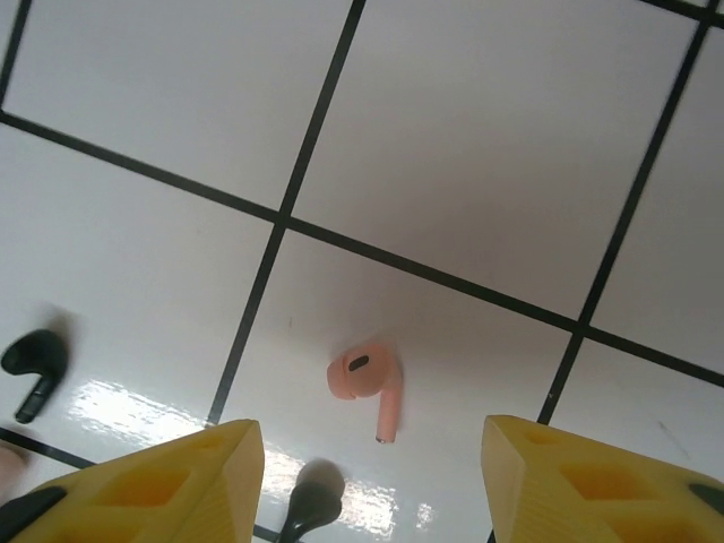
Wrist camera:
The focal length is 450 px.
Relative to the camera, the black earbud at x=32, y=365 sits at a depth of 13.7 cm.
The point at x=135, y=329 sits 14.5 cm from the camera.
The distance between the lens and the point at x=358, y=72 is 13.7 cm.
The distance separating the point at x=58, y=500 and the point at x=358, y=72 is roughly 12.7 cm.
Of the point at x=290, y=55 and the point at x=58, y=500, nearest the camera position is the point at x=58, y=500.
From the viewpoint of this photo, the point at x=260, y=205 is 14.1 cm away.
The range from the camera to the point at x=62, y=352 is 14.5 cm.
